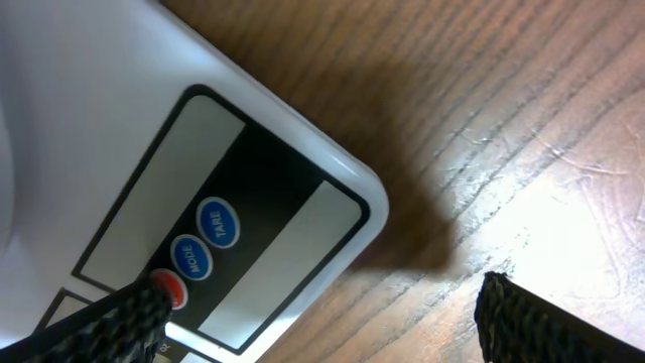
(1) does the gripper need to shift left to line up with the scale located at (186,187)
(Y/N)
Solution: Y
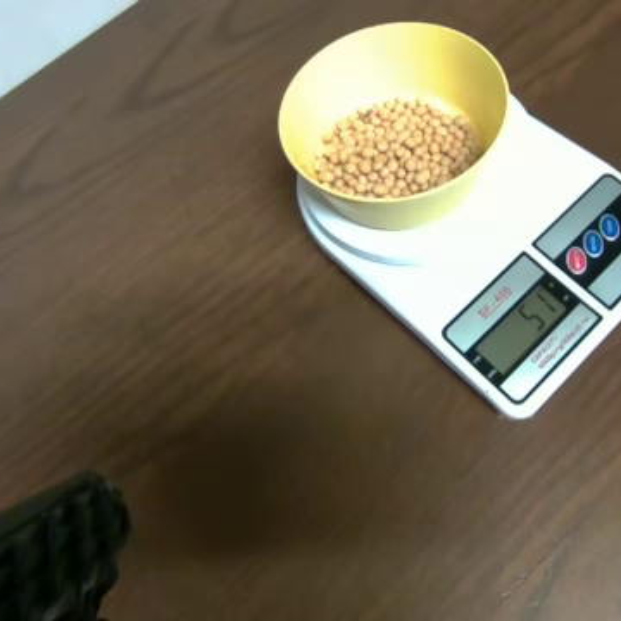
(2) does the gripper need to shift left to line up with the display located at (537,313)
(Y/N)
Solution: N
